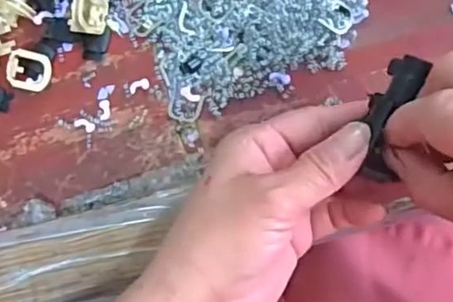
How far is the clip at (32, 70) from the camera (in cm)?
32.7
